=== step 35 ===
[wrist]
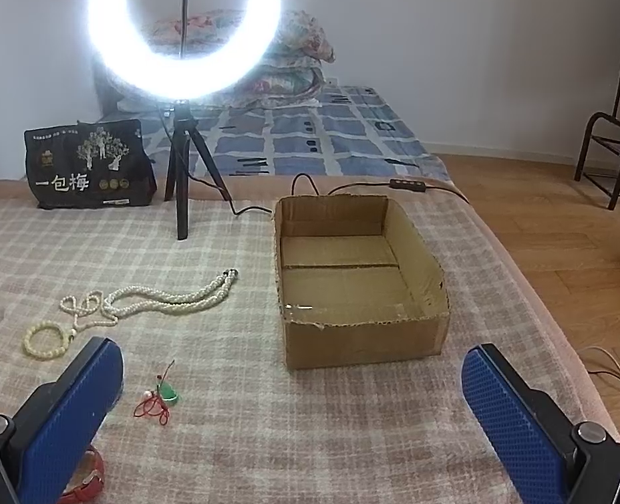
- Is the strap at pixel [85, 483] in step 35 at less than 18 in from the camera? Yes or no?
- Yes.
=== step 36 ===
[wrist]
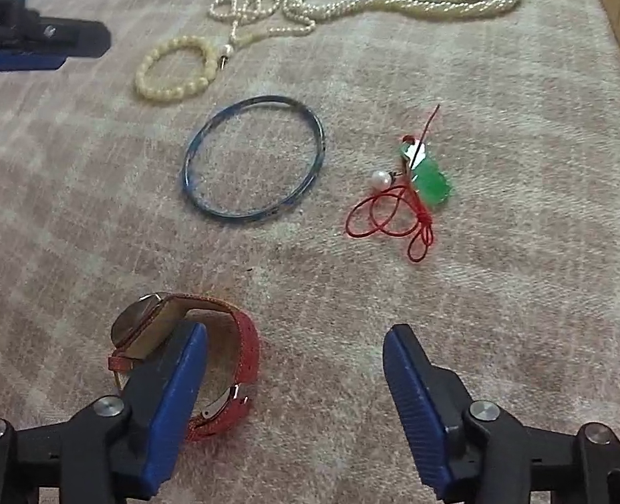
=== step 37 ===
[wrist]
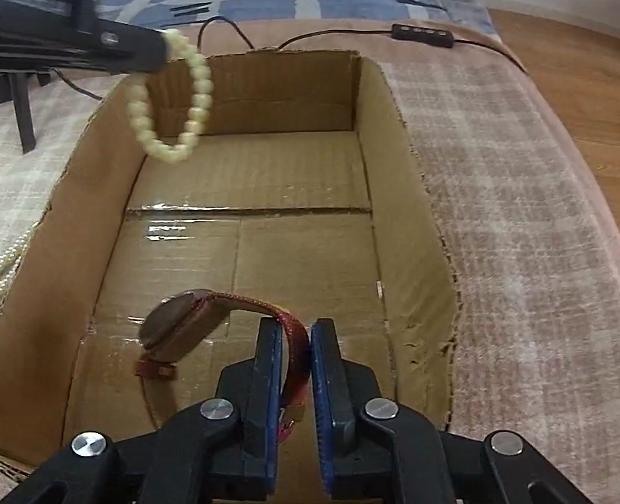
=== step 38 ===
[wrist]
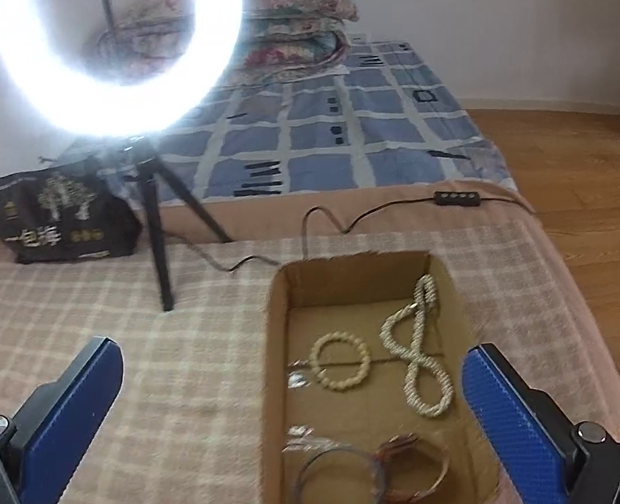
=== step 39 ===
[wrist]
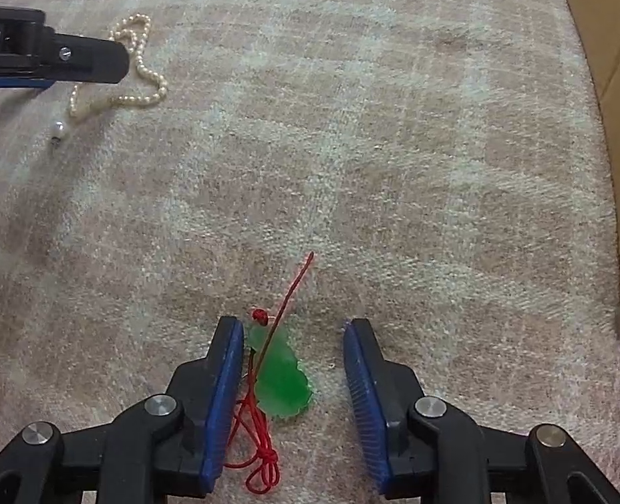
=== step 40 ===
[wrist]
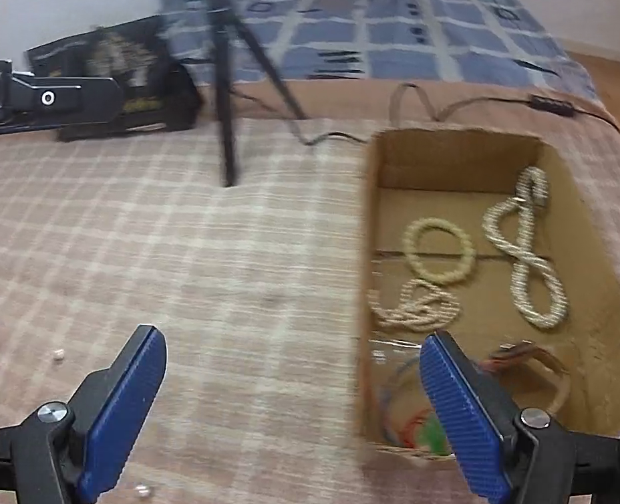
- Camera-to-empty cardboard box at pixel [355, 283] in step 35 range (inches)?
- Estimated at 19.9 in.
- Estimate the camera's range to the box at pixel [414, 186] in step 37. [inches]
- It's roughly 7.0 in from the lens.
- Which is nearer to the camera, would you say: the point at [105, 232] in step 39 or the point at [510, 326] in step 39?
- Looks like the point at [510, 326] in step 39.
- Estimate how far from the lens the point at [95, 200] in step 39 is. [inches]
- That's 5.7 in.
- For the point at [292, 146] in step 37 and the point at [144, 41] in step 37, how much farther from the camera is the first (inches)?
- My estimate is 5.6 in.
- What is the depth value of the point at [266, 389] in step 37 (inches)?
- Maybe 3.4 in.
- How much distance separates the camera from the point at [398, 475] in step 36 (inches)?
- I'd estimate 4.9 in.
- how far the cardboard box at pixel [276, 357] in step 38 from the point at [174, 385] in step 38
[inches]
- My estimate is 4.5 in.
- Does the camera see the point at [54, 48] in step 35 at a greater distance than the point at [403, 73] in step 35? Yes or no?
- No.
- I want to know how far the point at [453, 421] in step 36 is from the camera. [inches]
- 3.0 in or so.
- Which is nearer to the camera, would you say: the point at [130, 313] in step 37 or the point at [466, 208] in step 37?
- Pretty sure it's the point at [130, 313] in step 37.
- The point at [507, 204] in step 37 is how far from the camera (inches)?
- Maybe 9.6 in.
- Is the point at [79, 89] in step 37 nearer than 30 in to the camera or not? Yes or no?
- Yes.
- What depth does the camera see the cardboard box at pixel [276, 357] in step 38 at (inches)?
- The camera is 14.1 in from the cardboard box at pixel [276, 357] in step 38.
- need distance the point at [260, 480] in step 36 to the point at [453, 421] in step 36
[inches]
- Roughly 3.4 in in a straight line.
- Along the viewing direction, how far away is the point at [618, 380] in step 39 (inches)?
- About 4.2 in.
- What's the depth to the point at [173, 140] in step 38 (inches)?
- About 33.2 in from the camera.
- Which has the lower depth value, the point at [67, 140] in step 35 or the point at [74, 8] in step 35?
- Looks like the point at [67, 140] in step 35.
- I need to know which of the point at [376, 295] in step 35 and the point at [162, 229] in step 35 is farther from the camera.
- The point at [162, 229] in step 35 lies farther out.
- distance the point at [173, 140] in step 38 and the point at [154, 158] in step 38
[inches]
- The distance is about 18.0 in.
